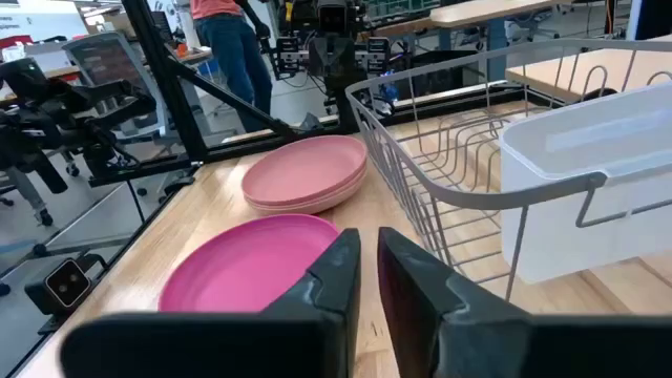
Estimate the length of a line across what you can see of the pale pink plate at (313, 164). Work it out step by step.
Actual size ~ 19.6 cm
Edges: (244, 190), (364, 150)
Size in the image = sqrt((364 - 244)**2 + (190 - 150)**2) = 126 px
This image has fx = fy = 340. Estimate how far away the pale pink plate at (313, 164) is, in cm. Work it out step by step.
Distance = focal length * actual size / size in the image = 340 * 19.6 / 126 = 52.9 cm
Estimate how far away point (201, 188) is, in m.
0.665
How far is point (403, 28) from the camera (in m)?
2.103
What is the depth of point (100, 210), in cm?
268.4
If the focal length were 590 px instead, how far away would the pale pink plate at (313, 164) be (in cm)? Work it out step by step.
Distance = focal length * actual size / size in the image = 590 * 19.6 / 126 = 91.8 cm
